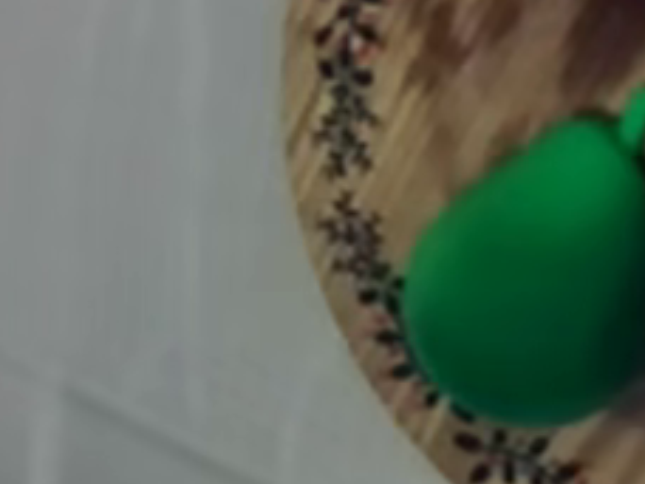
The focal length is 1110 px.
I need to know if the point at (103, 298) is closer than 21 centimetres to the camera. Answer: no
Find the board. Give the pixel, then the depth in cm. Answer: (471, 46), 32 centimetres
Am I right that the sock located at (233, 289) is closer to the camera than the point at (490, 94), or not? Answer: not visible
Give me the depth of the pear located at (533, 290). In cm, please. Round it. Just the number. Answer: 26
